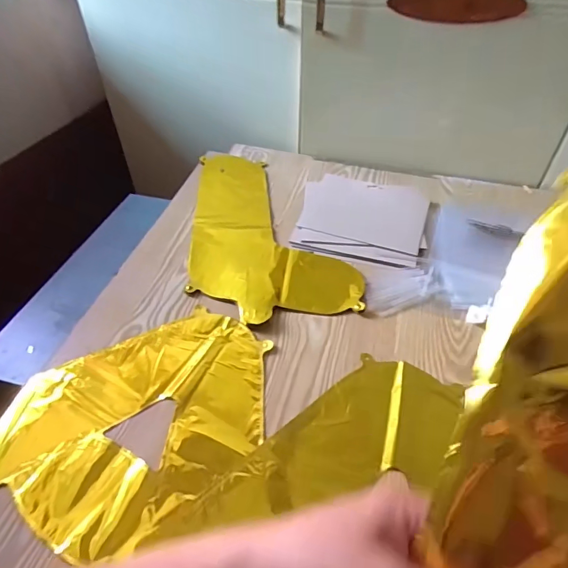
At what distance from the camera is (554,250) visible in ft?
0.68

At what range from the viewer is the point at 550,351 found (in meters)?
0.19

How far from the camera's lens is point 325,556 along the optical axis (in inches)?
7.58

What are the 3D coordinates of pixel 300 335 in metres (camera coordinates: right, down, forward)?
(0.021, 0.066, 0.522)

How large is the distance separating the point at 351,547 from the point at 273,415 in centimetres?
25.8

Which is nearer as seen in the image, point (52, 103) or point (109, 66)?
point (109, 66)

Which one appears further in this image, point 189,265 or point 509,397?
point 189,265

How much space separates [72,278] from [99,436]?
0.949ft

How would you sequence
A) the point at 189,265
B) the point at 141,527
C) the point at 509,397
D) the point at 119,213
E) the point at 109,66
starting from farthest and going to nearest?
the point at 109,66, the point at 119,213, the point at 189,265, the point at 141,527, the point at 509,397

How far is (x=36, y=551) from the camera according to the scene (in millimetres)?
353

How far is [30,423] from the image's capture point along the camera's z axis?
1.481 feet

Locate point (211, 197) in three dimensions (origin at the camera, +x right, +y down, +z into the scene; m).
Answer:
(-0.128, -0.153, 0.728)

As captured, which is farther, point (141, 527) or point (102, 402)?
point (102, 402)

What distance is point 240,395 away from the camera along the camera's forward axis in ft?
1.51

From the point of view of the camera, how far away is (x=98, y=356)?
1.617 feet

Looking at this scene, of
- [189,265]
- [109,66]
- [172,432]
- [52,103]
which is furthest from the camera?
[52,103]

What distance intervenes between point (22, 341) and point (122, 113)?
687 mm

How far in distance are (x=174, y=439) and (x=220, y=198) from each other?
437 mm

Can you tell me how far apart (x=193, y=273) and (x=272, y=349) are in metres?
0.17

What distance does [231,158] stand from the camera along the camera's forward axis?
824mm

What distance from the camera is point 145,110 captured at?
3.436 ft

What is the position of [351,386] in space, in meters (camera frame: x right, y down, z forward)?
(0.078, 0.118, 0.472)

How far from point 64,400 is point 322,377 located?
29.4cm
